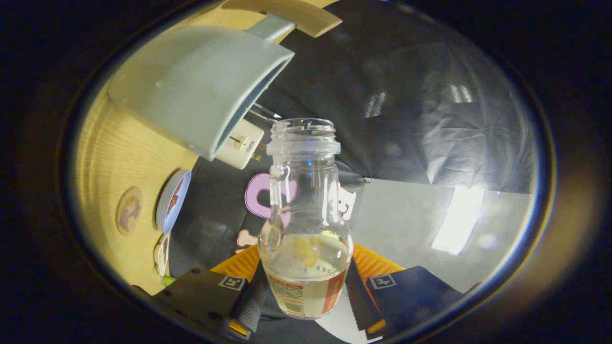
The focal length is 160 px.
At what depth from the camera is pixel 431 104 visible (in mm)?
402

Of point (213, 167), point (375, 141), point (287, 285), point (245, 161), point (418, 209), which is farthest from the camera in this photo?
point (418, 209)

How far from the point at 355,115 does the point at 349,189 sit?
887 millimetres

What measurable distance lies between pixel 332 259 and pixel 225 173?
2.569 ft

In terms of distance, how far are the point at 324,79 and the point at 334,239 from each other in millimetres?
651

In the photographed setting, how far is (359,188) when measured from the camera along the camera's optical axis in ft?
5.09

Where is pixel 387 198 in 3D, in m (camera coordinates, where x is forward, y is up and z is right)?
(1.473, -0.242, 0.794)

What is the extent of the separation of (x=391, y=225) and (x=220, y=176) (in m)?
1.55

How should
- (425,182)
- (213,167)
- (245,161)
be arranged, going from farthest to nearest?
(425,182), (213,167), (245,161)

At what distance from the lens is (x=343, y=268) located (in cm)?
8.2

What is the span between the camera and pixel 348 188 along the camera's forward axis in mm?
1415

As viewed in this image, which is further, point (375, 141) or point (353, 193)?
point (353, 193)

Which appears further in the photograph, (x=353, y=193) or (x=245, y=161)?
(x=353, y=193)

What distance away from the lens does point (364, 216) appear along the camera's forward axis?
1.53 meters

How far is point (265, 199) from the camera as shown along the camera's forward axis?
2.803 ft

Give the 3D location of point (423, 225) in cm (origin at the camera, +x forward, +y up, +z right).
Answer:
(121.6, -54.9, 114.8)

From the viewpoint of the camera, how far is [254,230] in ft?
2.55

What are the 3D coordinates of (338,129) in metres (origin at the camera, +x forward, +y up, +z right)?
(0.848, 0.321, 0.164)

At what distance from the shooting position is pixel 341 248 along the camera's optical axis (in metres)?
0.09

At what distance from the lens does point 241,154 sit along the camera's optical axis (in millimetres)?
360

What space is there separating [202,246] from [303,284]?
0.79 metres

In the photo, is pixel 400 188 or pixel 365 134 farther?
pixel 400 188

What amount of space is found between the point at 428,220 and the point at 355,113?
1.41m
